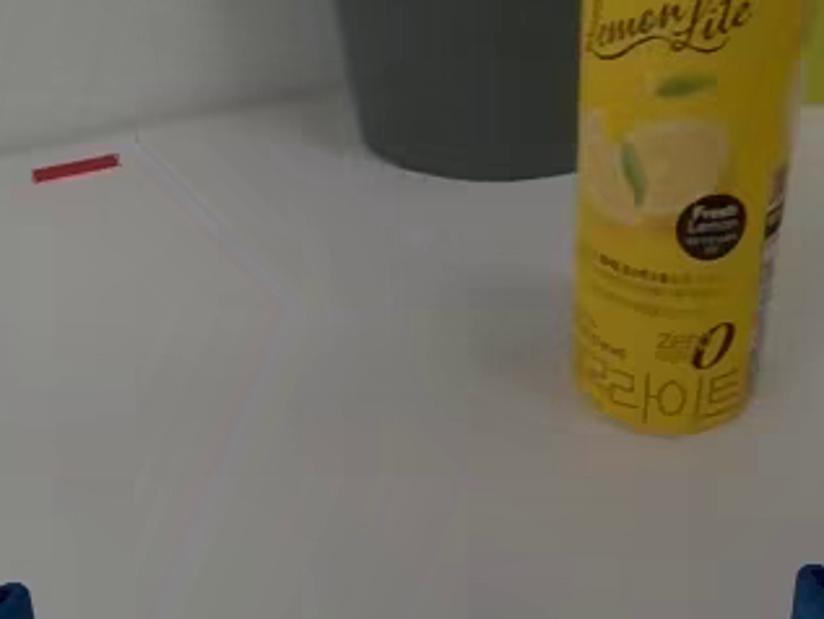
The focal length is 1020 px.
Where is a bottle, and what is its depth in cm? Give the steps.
Position in the image: (687, 180)
Edges: (580, 57), (797, 80)
Size in pixels = √((797 − 580)² + (80 − 57)²) = 218 px
Actual size ≈ 6.0 cm
Distance from the camera = focal length × actual size / size in pixels = 1020 × 6.0 / 218 = 28.1 cm
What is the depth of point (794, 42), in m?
0.27
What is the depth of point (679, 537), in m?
0.30
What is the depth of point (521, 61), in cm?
47.3
